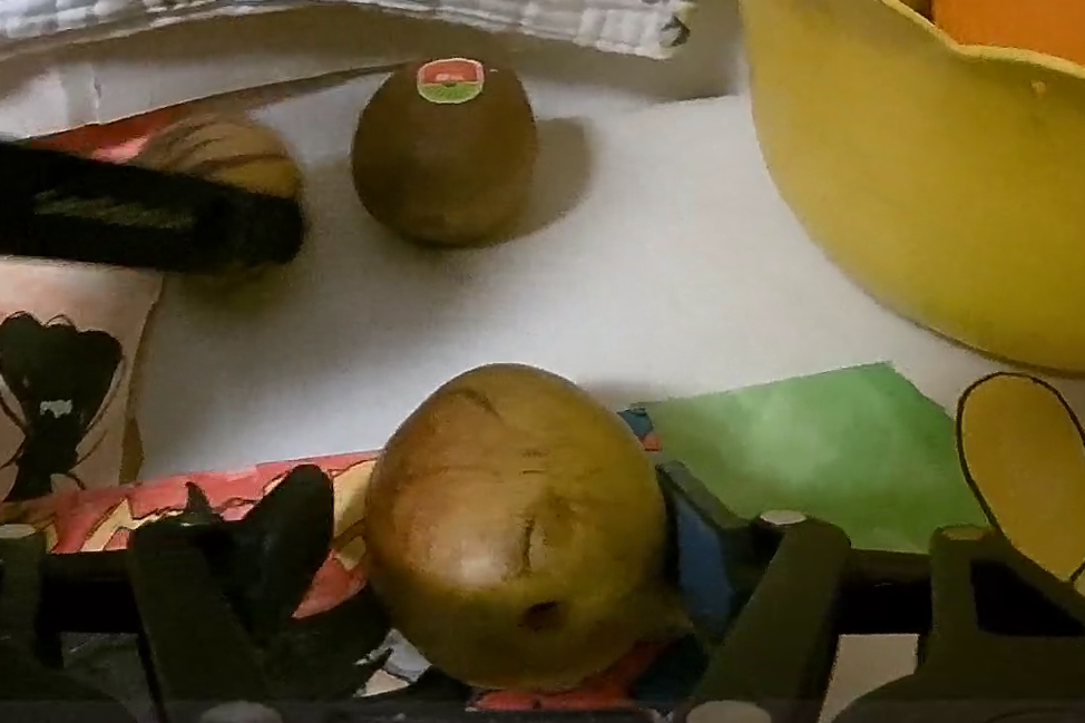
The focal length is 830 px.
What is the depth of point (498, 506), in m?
0.11
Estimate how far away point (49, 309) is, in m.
0.24
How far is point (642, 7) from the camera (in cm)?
25.7
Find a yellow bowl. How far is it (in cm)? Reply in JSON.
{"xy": [1024, 230], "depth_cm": 14.4}
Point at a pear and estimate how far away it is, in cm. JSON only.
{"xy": [517, 530], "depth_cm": 10.4}
